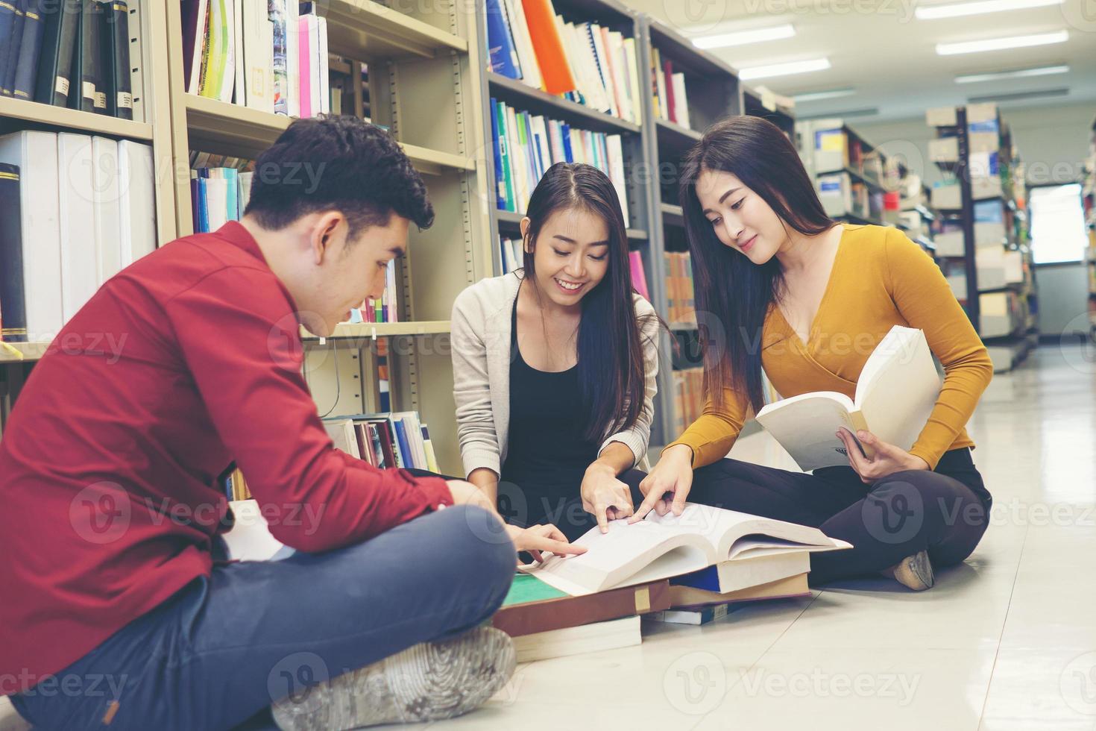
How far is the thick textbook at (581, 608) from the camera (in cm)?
129.3
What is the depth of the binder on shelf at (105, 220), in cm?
146.5
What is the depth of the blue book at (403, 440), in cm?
208.8
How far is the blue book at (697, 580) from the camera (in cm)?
137.2
